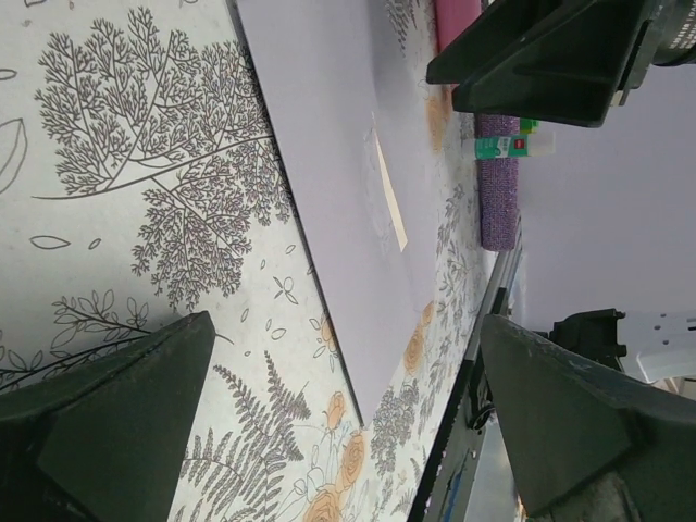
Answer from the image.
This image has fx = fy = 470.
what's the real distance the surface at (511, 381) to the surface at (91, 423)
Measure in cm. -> Roughly 9.5 centimeters.
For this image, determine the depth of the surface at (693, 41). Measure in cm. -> The camera is 25.0 centimeters from the surface at (693, 41).
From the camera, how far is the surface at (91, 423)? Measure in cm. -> The surface at (91, 423) sits about 8.2 centimeters away.
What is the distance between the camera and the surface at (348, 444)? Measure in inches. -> About 9.9 inches from the camera.
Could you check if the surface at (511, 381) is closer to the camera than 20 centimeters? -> yes
